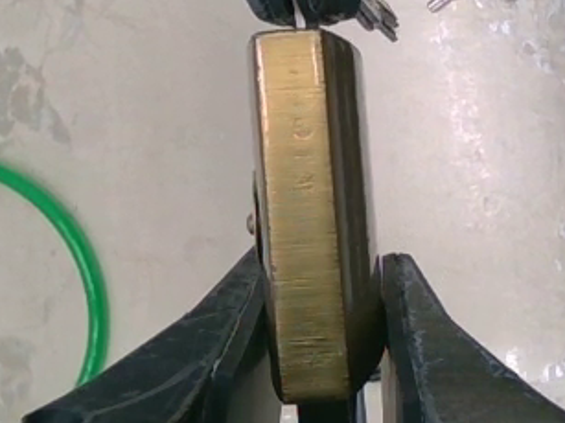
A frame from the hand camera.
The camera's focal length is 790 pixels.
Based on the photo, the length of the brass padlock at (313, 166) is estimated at 4.4 centimeters.
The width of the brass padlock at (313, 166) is 1.3 centimeters.
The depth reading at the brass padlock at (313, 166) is 9.5 centimeters.
